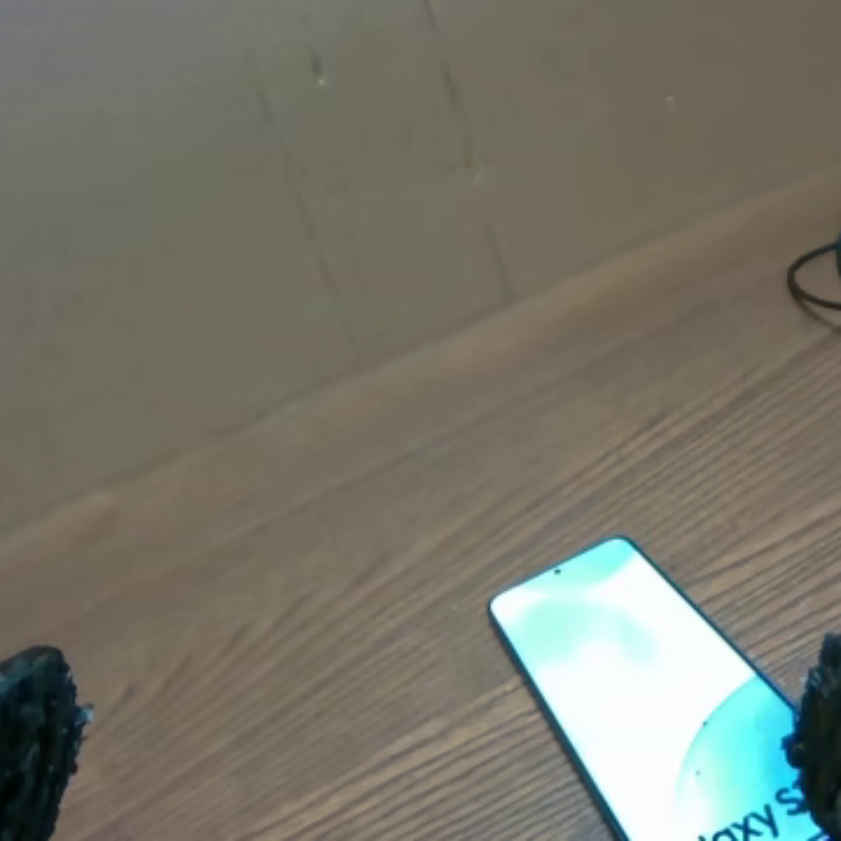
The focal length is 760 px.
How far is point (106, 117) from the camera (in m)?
0.523
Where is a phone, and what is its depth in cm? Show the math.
Position in the image: (671, 716)
Edge pixels: (578, 764), (750, 665)
Span in the image = sqrt((750 - 578)**2 + (764 - 665)**2) = 198 px
Real span ~ 7.4 cm
Distance = focal length * real span / span in the image = 760 * 7.4 / 198 = 28.4 cm
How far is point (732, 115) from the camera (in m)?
0.702
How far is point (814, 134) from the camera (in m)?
0.742
